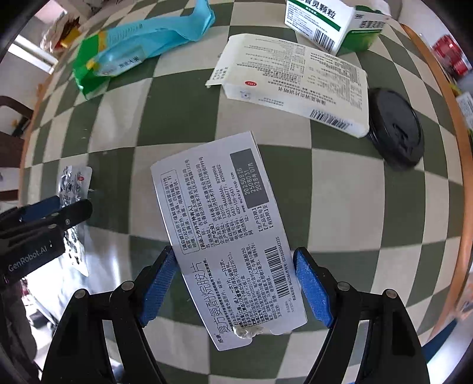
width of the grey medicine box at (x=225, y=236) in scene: 0.076 meters
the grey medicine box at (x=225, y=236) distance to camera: 0.118 meters
